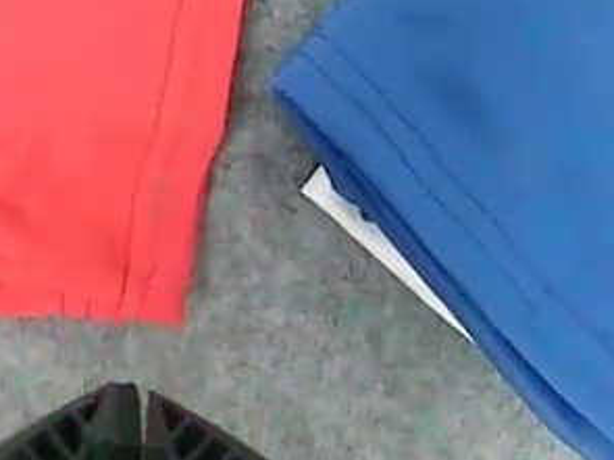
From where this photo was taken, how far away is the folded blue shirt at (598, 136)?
Estimated at 24.5 cm.
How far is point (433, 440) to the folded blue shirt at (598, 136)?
About 9.5 cm.
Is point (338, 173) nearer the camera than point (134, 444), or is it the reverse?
point (134, 444)
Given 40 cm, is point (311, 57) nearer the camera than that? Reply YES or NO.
YES
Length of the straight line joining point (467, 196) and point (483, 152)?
They're about 1.2 cm apart.
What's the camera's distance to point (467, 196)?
About 23.9 cm.
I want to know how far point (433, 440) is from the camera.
I'd say 27.3 cm.
